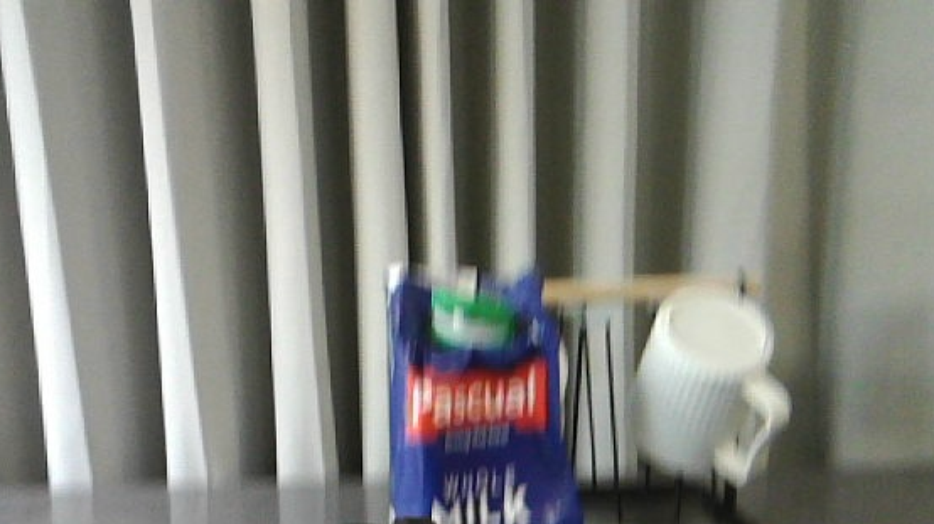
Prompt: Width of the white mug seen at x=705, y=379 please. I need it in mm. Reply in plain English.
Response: In reality, the white mug seen at x=705, y=379 is 97 mm wide.

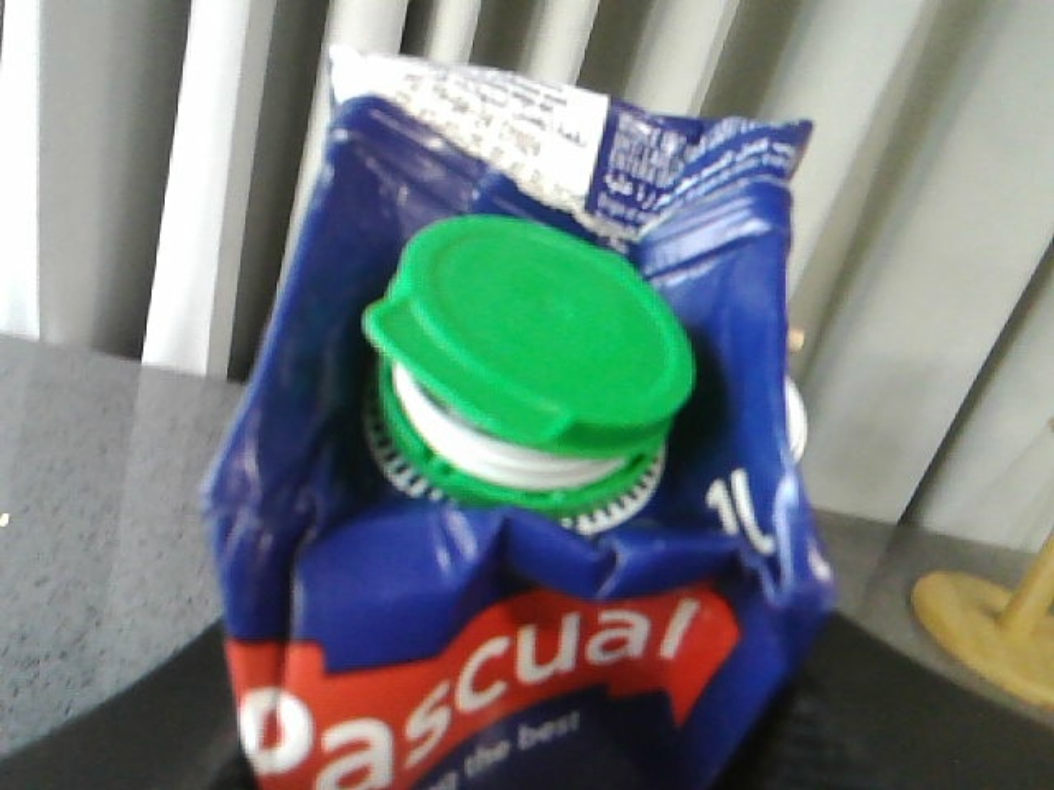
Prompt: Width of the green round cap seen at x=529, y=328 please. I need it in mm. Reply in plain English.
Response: In reality, the green round cap seen at x=529, y=328 is 28 mm wide.

